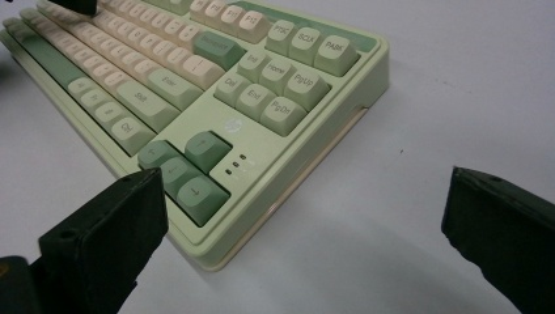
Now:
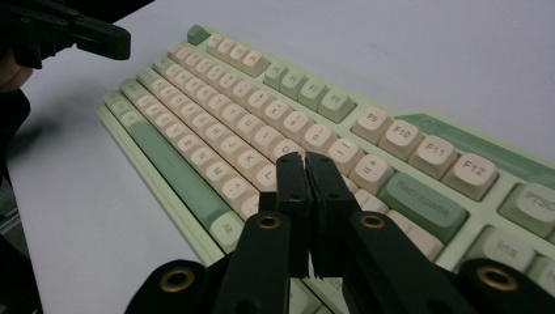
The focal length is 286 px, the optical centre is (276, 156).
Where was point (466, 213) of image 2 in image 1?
[244, 50]
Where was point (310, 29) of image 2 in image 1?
out of view
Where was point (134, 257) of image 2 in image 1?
[18, 133]
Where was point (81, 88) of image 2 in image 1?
out of view
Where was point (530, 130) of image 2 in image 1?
[335, 18]
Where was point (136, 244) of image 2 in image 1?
[22, 124]
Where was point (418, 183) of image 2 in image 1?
[214, 35]
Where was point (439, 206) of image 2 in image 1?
[222, 44]
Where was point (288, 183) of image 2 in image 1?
on the gripper
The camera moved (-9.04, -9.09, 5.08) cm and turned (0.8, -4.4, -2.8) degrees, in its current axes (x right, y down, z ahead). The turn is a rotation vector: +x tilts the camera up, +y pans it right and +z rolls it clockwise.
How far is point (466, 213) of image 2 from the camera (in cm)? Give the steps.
In image 1: (244, 50)
Lens distortion: small
Without the rotation = (244, 50) rotated by (-0.8, 4.4, 2.8) degrees = (271, 54)
Parallax in x = 271 - 466 = -195 px
Pixels from centre = 271 - 276 = -5 px
Depth = (focal length * move right - pixels from centre * move ahead) / parallax = (286 * (-9.04) - (-5) * 5.08) / (-195) = (-2585.44 - (-25.4)) / (-195) = -2560.04 / (-195) = 13.1 cm
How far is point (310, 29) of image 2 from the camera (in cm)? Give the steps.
In image 1: out of view, so can't triangulate
Estimated depth ~ 30.9 cm
